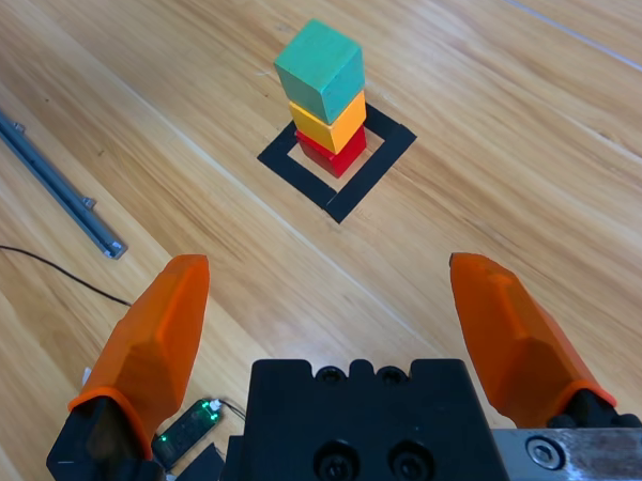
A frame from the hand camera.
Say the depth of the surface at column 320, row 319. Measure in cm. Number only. 34.1
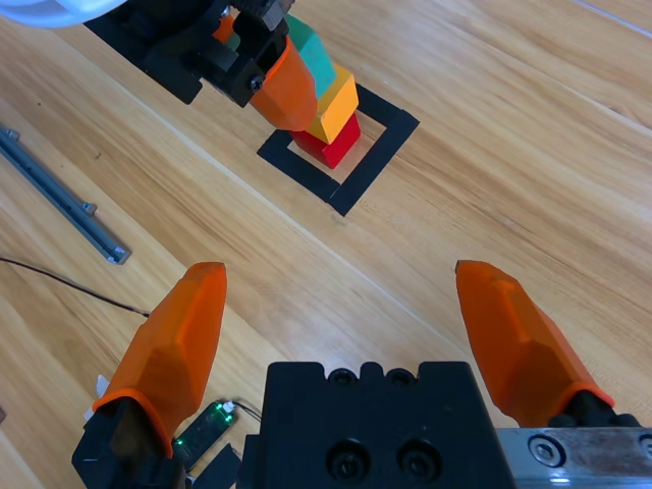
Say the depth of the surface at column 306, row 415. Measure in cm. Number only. 7.3
